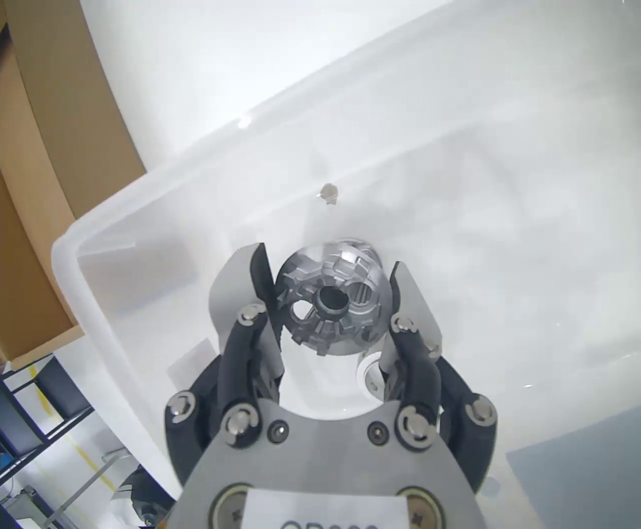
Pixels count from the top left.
> How far does the surface at column 508, row 419 lie from the point of view of this shot? (in millimetres)
Approximately 162 millimetres.
> How far does the surface at column 531, row 82 lie from the point of view of this shot? (in millimetres)
Approximately 110 millimetres.
> How far does the surface at column 318, row 421 lie from the point of view of this shot? (in millimetres)
Approximately 62 millimetres.
